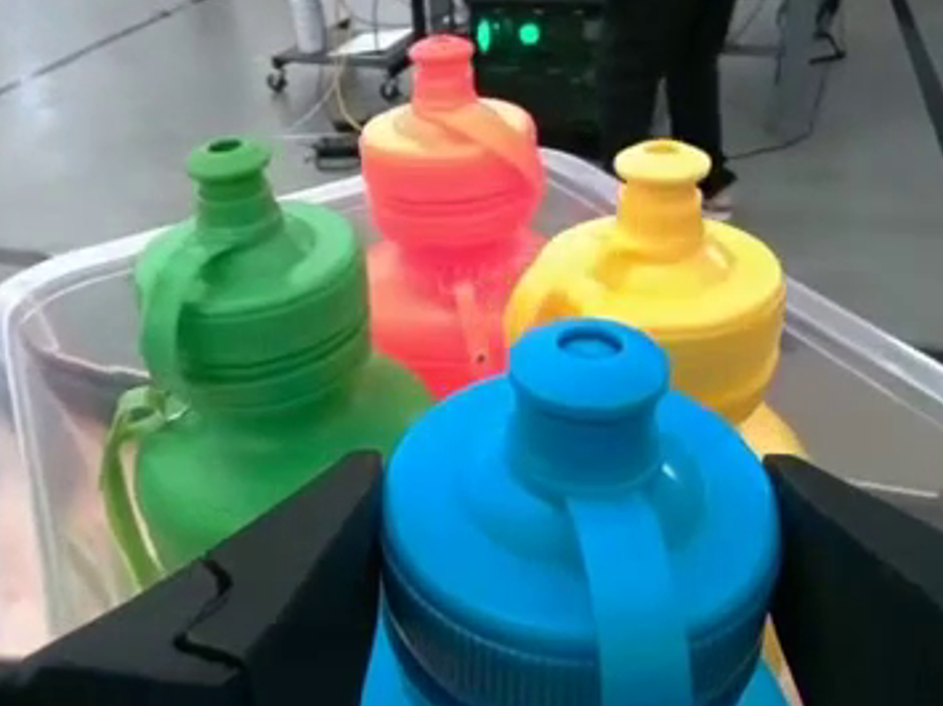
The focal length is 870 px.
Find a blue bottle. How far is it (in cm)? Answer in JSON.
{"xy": [583, 553], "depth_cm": 8.3}
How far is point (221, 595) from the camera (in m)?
0.068
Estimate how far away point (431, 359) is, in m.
0.214
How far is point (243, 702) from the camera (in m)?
0.061
